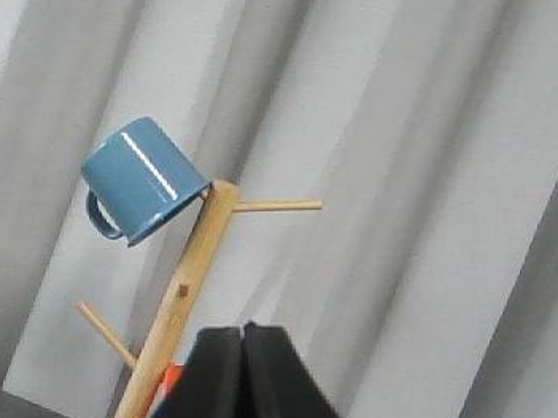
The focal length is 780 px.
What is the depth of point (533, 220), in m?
0.680
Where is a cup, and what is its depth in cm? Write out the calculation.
Pixel: (140, 180)
Opposite edges: (98, 145), (167, 220)
Size in the image = √((167 - 98)² + (220 - 145)²) = 102 px
Real size ≈ 7.0 cm
Distance = focal length × real size / size in the image = 780 × 7.0 / 102 = 53.5 cm
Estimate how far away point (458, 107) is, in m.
0.713
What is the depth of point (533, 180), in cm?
67.7
